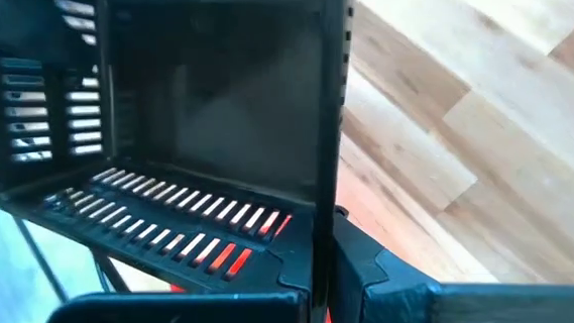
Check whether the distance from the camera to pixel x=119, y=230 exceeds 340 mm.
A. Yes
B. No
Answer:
B
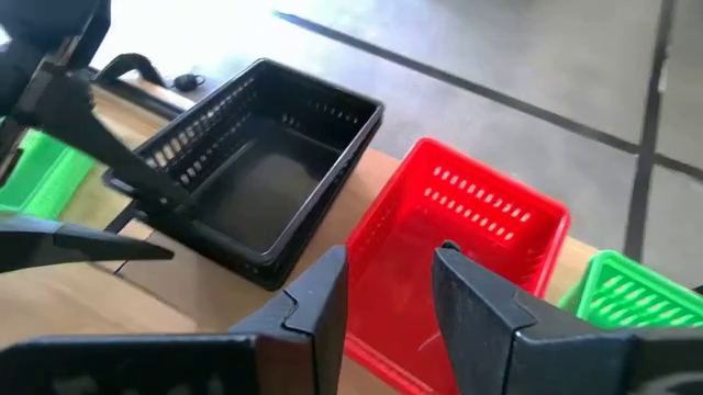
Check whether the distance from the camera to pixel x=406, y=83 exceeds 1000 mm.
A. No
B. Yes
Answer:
B
